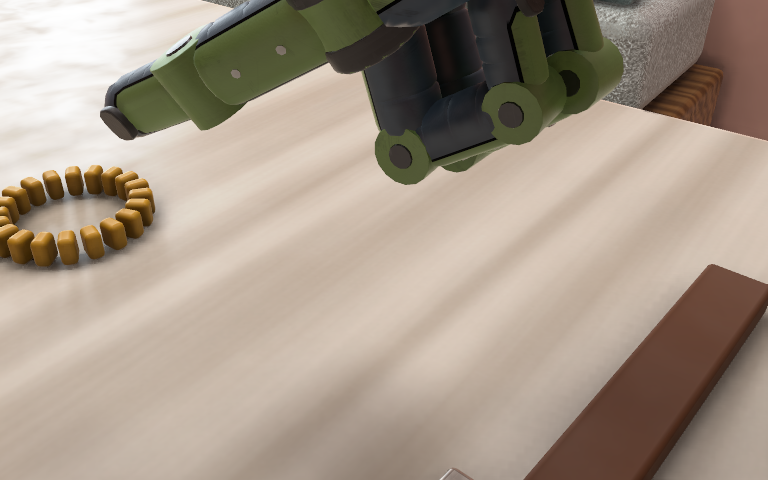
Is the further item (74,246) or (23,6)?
(23,6)

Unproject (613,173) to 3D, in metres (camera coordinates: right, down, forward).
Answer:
(0.105, -0.031, 0.335)

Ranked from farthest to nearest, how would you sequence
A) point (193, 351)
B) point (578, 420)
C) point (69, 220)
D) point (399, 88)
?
point (69, 220) > point (193, 351) > point (578, 420) > point (399, 88)

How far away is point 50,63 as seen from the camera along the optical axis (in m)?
0.450

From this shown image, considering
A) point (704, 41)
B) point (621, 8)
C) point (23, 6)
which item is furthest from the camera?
point (704, 41)

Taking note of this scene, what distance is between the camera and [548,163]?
34.2 cm

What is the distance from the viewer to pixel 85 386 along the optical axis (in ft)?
0.710

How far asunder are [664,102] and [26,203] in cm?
186.5

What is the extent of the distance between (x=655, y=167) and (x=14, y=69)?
1.217ft

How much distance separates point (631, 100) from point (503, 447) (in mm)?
1650

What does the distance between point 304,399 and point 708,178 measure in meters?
0.221

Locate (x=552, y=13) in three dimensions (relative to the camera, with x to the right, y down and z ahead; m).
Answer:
(0.036, -0.049, 0.158)

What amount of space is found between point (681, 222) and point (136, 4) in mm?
446

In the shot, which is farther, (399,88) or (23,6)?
(23,6)

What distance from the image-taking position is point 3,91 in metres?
0.410

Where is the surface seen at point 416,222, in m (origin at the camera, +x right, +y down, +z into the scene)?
(0.013, -0.007, 0.297)

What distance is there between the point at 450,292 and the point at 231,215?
100 millimetres

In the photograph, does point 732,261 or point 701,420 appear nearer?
point 701,420

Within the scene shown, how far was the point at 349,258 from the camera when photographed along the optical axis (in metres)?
0.274

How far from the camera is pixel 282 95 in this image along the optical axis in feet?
1.345

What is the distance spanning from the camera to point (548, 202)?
31.1 centimetres

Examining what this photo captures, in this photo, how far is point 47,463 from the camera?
0.192 m

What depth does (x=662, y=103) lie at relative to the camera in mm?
1898
